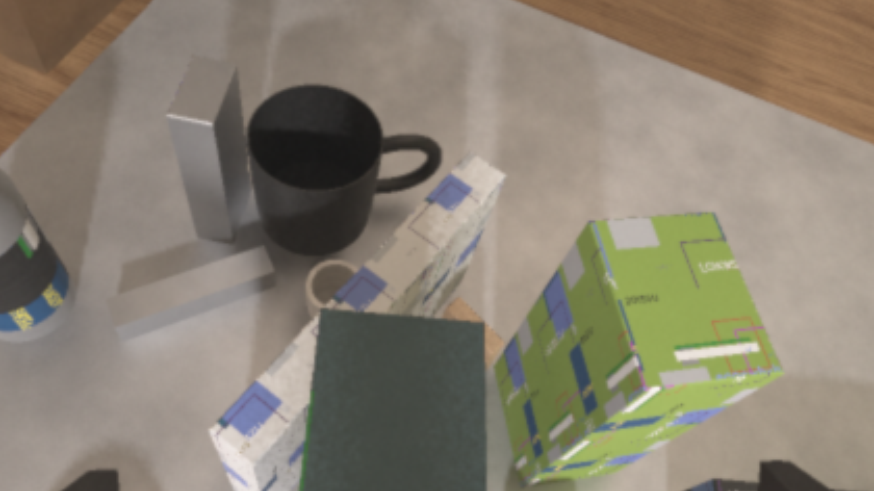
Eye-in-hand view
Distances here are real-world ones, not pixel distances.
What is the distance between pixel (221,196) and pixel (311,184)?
Roughly 8 cm

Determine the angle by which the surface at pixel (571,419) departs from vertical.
Roughly 0 deg

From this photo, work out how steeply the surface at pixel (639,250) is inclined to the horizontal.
Roughly 0 deg

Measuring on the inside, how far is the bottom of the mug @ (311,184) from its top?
Roughly 7 cm

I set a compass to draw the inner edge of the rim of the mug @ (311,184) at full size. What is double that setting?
Roughly 7 cm

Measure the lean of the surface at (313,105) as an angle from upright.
Roughly 1 deg

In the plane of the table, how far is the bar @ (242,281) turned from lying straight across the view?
Roughly 27 deg

